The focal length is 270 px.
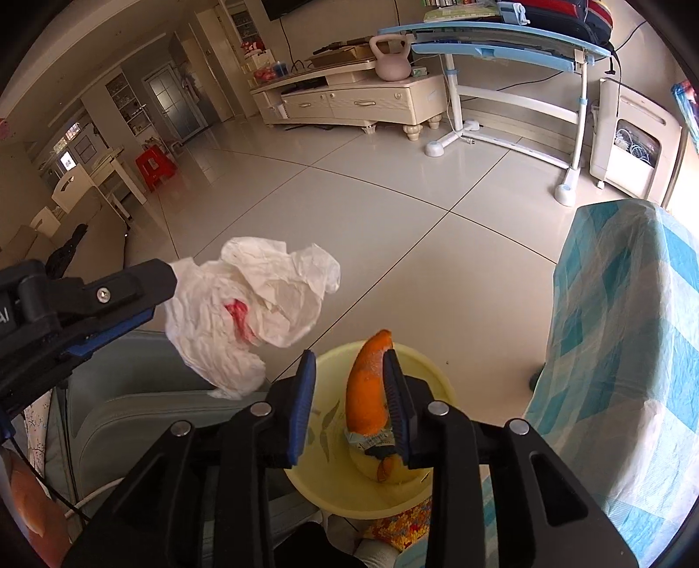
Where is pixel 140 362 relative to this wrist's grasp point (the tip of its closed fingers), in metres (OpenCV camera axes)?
(-0.371, 0.087, 0.228)

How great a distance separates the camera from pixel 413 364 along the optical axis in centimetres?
31.0

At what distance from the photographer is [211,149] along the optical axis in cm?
237.0

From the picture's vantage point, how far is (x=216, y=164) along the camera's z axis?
186.0 cm

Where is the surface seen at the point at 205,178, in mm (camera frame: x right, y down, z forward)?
(-1112, -878, 1720)

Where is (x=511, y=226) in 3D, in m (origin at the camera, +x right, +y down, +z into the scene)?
(0.485, -0.201, 0.683)

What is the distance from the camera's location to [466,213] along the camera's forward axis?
76.0cm

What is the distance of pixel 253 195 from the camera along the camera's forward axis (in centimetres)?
122.8

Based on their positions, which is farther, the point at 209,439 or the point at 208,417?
the point at 208,417

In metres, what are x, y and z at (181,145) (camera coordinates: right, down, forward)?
(-2.825, -2.477, 3.344)

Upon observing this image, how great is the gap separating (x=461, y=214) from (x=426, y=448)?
822 mm

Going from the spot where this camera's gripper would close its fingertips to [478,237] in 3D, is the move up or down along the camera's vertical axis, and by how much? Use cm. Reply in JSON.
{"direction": "up", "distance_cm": 19.5}

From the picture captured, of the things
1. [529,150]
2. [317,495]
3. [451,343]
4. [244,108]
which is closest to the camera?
[317,495]

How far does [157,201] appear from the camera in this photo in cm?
196.0

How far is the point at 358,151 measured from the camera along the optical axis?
1186mm

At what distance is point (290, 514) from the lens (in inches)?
9.52

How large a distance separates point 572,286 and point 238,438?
411 millimetres

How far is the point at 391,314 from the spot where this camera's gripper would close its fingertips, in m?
0.52

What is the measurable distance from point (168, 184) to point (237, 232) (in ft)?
6.52

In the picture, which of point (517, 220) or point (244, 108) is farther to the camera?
point (244, 108)

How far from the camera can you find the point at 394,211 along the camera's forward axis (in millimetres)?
848

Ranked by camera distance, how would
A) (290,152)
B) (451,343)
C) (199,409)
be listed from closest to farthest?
(199,409) < (451,343) < (290,152)

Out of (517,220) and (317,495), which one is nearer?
(317,495)

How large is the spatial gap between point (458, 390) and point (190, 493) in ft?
1.75

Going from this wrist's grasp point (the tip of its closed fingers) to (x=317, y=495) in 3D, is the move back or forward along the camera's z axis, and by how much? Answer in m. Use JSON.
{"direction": "forward", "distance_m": 0.105}

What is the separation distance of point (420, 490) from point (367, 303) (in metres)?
0.49

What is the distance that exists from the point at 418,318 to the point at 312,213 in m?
0.59
